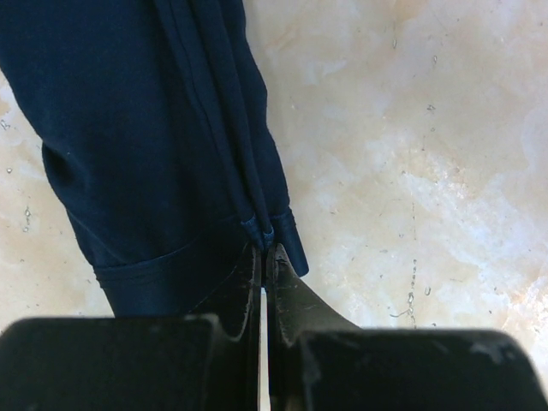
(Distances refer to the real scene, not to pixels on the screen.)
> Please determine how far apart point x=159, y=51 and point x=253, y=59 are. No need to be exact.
~35 mm
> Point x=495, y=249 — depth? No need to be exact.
~160 mm
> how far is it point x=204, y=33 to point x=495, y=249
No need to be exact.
~147 mm
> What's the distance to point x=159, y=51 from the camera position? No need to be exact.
~131 mm
